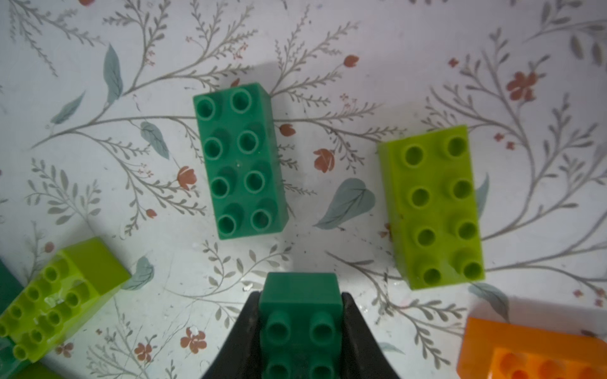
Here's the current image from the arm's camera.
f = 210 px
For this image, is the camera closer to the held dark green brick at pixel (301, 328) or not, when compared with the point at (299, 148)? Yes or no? yes
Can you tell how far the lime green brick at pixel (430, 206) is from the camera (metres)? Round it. 0.09m
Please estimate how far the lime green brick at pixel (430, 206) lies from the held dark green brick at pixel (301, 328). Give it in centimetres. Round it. 7cm
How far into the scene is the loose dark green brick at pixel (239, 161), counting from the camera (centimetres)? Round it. 10cm
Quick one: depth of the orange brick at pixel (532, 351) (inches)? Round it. 4in
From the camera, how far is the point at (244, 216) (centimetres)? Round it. 10cm
